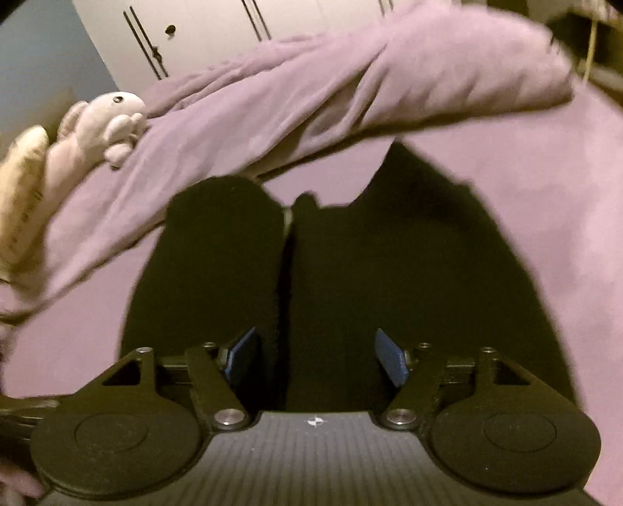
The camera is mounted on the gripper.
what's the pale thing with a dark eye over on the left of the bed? It's a stuffed animal.
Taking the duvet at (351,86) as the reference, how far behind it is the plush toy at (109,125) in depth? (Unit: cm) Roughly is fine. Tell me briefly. Just about 8 centimetres.
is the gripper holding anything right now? No, nothing is visibly held between the jaws, which are open in front of the dark fabric.
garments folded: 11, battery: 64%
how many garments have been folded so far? 11 garments have been folded.
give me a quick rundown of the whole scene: The camera looks over a bed with lavender bedding, with a dark piece of fabric or clothing laid out in front of the gripper. A pale stuffed animal and a cream cushion are on the left. White cabinet doors with dark handles are in the background.
